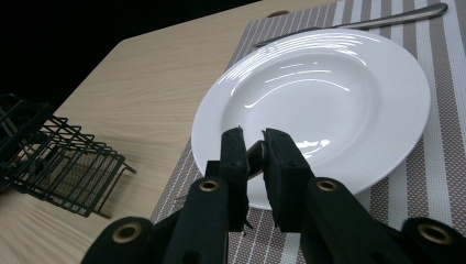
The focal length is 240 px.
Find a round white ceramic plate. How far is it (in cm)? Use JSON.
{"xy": [331, 86], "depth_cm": 25.2}
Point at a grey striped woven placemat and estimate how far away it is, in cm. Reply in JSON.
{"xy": [421, 190], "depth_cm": 16.9}
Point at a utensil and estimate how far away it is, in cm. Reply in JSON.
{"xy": [377, 23], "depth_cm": 28.2}
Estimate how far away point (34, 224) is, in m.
0.350
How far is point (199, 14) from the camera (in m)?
1.750
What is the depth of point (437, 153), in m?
0.179
